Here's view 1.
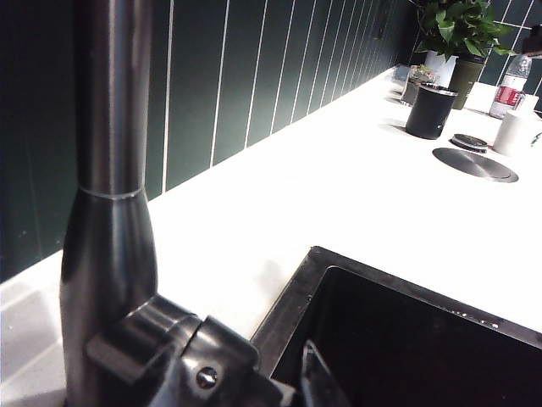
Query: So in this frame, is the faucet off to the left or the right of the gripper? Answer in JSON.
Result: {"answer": "left"}
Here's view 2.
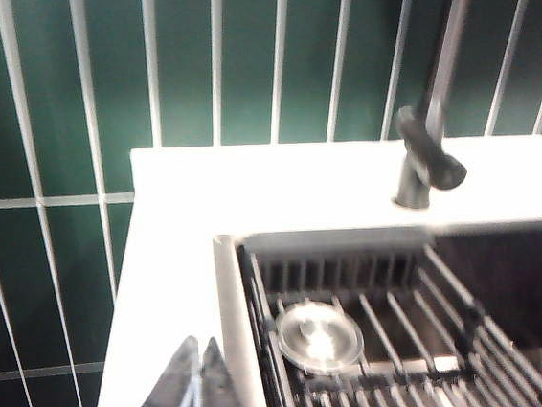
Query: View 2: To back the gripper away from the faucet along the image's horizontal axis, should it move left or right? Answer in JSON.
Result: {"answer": "left"}
